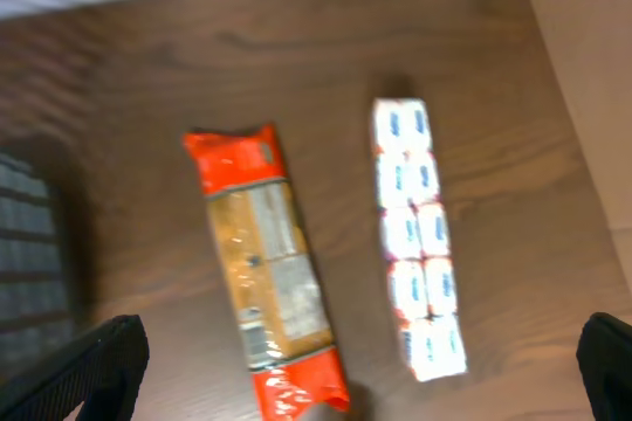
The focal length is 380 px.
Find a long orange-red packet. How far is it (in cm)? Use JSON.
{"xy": [261, 243], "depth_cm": 38.7}
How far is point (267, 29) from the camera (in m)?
0.450
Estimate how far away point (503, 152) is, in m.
0.457
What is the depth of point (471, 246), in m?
0.440
